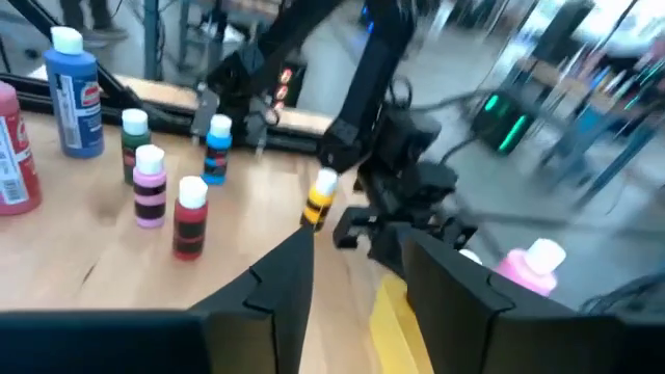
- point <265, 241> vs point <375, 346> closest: point <375, 346>
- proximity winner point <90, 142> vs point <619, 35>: point <90, 142>
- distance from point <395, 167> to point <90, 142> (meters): 0.41
